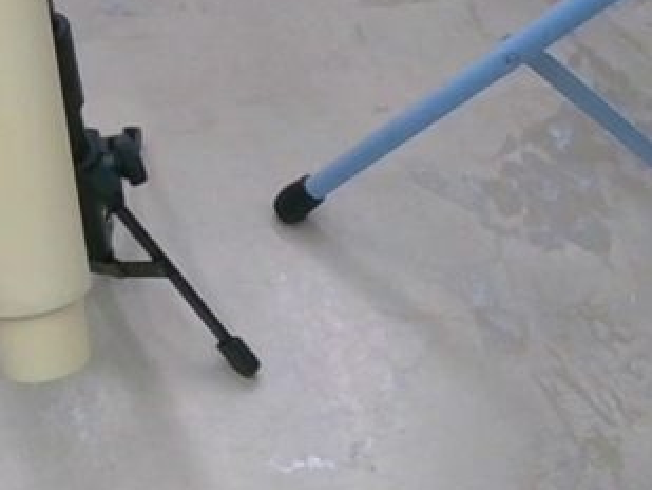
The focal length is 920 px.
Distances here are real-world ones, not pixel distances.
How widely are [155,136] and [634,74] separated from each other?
1.006ft

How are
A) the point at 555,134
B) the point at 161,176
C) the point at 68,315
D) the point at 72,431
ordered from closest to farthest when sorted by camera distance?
the point at 68,315 < the point at 72,431 < the point at 161,176 < the point at 555,134

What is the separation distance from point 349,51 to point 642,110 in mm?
187

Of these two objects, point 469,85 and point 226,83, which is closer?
point 469,85

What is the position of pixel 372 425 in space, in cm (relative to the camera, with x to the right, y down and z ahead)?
(2.2, 8.7, 43.4)

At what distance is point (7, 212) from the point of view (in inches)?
8.37

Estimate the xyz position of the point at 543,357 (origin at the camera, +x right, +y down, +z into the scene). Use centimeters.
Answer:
(11.0, 5.8, 46.4)

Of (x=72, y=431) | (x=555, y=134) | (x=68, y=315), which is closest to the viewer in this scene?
(x=68, y=315)

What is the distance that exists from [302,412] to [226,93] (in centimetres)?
22.1

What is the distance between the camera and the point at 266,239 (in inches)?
19.68

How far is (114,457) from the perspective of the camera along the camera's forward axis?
41.5 centimetres

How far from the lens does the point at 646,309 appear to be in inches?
19.17

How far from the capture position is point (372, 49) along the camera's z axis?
0.601 m

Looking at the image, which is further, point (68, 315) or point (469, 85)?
point (469, 85)

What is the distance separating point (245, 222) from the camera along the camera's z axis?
0.506m

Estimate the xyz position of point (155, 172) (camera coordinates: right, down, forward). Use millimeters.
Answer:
(-98, -41, 526)

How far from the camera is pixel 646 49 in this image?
618 millimetres

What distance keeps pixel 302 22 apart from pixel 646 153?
9.86 inches

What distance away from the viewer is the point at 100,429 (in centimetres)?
42.3

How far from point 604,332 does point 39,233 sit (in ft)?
1.110

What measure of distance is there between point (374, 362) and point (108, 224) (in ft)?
0.478

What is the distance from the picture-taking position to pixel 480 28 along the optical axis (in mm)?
621
